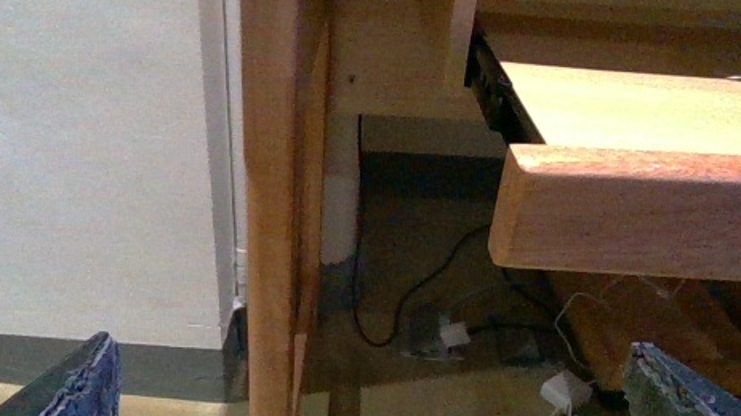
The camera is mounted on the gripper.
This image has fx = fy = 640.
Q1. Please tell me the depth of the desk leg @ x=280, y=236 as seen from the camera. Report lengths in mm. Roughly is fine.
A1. 502 millimetres

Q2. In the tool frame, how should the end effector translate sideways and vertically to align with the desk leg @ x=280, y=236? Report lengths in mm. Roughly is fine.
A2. 35 millimetres to the left, then 187 millimetres down

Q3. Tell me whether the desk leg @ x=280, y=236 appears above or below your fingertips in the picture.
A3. above

